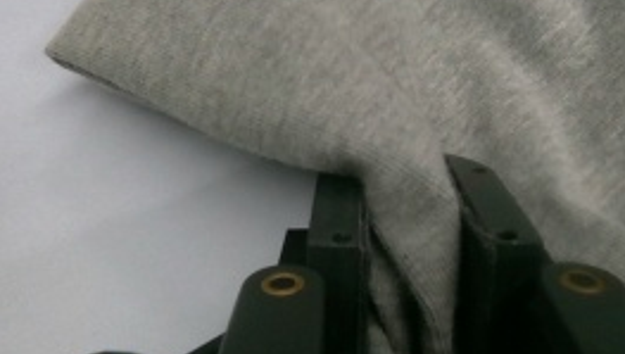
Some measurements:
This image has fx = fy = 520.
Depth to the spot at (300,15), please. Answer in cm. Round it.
The spot at (300,15) sits about 9 centimetres away.
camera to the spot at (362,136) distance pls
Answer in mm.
I'd estimate 81 millimetres.
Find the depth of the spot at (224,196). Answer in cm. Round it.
The camera is 11 centimetres from the spot at (224,196).
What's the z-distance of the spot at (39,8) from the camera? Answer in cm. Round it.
12 centimetres or so.
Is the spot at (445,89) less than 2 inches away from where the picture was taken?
Nope.
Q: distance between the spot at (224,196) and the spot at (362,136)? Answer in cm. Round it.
Around 4 centimetres, point to point.
